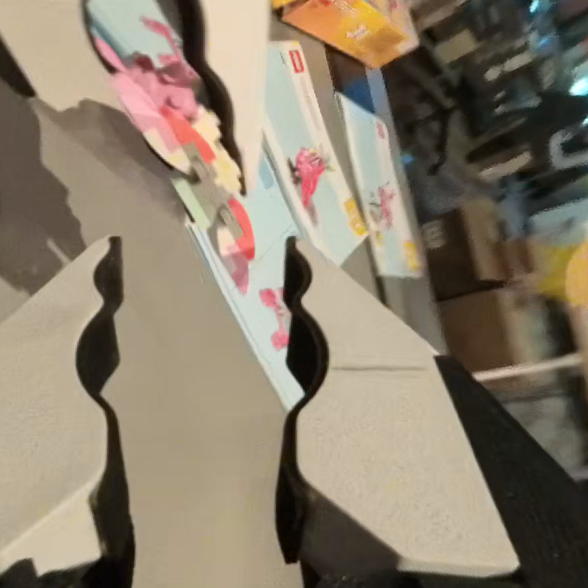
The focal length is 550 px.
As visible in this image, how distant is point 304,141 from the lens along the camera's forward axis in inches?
19.08

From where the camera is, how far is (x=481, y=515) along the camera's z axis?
0.07 metres

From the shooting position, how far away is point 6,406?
0.08 meters

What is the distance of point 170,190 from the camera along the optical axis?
0.31 metres

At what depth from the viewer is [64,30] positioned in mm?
125

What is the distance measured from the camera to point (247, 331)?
0.34 metres

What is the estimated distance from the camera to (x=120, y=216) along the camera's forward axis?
271mm

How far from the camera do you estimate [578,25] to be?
14.988 feet

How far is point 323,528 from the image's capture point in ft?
0.23
